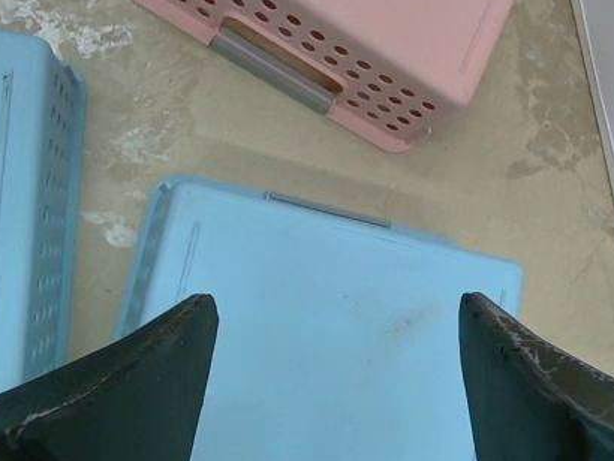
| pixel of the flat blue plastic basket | [330, 398] |
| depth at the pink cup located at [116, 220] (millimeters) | Not in view. |
